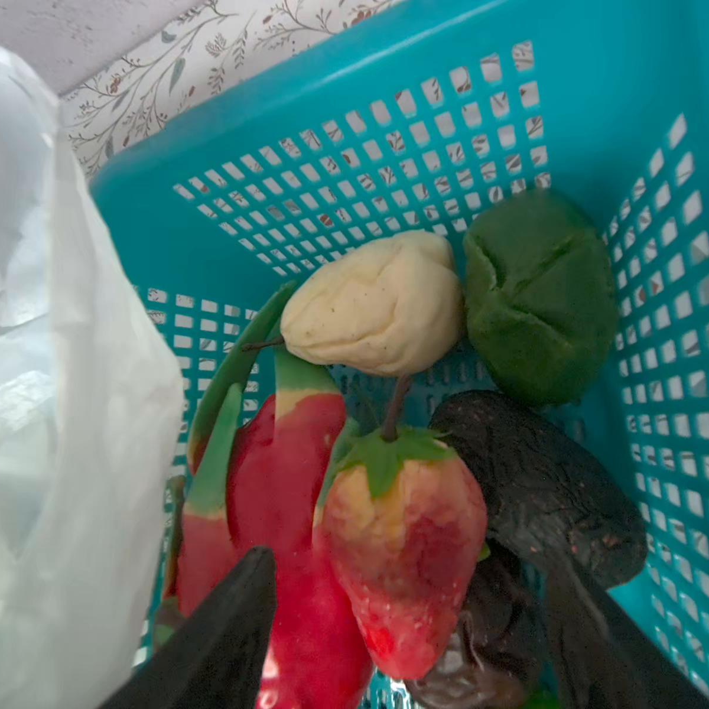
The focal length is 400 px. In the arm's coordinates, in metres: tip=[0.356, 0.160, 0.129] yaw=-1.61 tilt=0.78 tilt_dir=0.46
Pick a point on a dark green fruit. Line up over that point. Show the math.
Dark green fruit: at (542, 314)
Spot straight below the gripper: (428, 554)
Error right in the image: about 0.030 m
Error up in the image: about 0.068 m
Image right, in the arm's axes = (cos(yaw), sin(yaw)) = (cos(-1.61), sin(-1.61)) = (-0.039, -0.999)
Image up, in the arm's axes = (-sin(yaw), cos(yaw)) = (0.999, -0.039)
Move = error right * image right + error up * image up = 0.030 * (-0.039, -0.999) + 0.068 * (0.999, -0.039) = (0.067, -0.033) m
Goal = tip + move = (0.356, 0.160) + (0.067, -0.033) = (0.423, 0.127) m
Distance to move = sqrt(0.067^2 + (-0.033)^2) = 0.075 m
Lined up before moving (within 0.02 m)? 0.075 >= 0.02, so no
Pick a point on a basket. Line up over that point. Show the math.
Basket: at (463, 101)
Spot straight below the gripper: (428, 554)
Error right in the image: about 0.011 m
Error up in the image: about 0.140 m
Image right, in the arm's axes = (cos(yaw), sin(yaw)) = (cos(-1.61), sin(-1.61)) = (-0.039, -0.999)
Image up, in the arm's axes = (-sin(yaw), cos(yaw)) = (0.999, -0.039)
Move = error right * image right + error up * image up = 0.011 * (-0.039, -0.999) + 0.140 * (0.999, -0.039) = (0.139, -0.016) m
Goal = tip + move = (0.356, 0.160) + (0.139, -0.016) = (0.495, 0.144) m
Distance to move = sqrt(0.139^2 + (-0.016)^2) = 0.140 m
Lined up before moving (within 0.02 m)? 0.140 >= 0.02, so no
